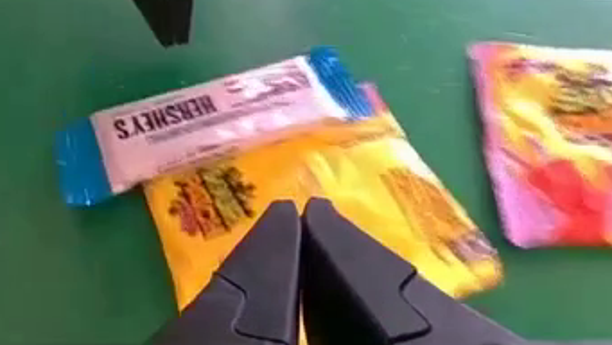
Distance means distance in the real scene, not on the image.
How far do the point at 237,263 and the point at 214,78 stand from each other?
127 mm

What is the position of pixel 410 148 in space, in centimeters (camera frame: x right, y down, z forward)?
(3.1, -0.8, 18.3)

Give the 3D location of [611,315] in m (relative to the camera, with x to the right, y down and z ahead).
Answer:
(0.085, 0.040, 0.176)

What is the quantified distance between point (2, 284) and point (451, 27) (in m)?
0.175

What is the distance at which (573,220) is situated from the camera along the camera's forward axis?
0.180 meters

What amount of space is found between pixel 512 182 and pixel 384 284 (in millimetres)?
126

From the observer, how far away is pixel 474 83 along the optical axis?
0.209 meters

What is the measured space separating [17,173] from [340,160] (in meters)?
0.096

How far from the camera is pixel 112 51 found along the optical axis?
0.193 m

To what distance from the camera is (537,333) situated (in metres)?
0.169

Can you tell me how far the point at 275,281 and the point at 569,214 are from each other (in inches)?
5.32

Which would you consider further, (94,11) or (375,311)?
(94,11)

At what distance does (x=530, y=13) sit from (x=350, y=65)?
0.080 meters

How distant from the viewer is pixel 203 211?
0.161 meters

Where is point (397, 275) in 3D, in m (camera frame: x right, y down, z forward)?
(0.011, 0.013, 0.075)

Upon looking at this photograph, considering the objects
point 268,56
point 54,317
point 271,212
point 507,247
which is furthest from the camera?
point 268,56

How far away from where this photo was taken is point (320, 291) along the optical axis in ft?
0.282

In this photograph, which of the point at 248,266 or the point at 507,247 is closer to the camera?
the point at 248,266

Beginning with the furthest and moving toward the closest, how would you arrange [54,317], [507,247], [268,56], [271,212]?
1. [268,56]
2. [507,247]
3. [54,317]
4. [271,212]

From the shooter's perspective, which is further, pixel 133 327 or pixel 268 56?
pixel 268 56

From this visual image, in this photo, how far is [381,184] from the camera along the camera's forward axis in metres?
0.173

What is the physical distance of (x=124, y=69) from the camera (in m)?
0.190

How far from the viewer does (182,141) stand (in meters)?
0.169
